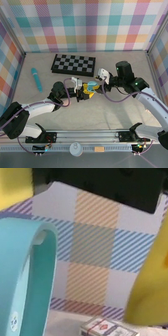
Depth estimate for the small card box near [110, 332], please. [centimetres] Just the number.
56.0
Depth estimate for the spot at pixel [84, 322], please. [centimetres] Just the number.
62.1
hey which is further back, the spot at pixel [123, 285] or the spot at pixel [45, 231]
spot at pixel [123, 285]
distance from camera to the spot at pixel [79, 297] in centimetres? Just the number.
72.8
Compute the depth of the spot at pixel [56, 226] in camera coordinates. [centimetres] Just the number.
69.1
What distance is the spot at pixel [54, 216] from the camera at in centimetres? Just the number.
68.6
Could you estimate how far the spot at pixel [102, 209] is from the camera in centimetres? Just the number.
66.8
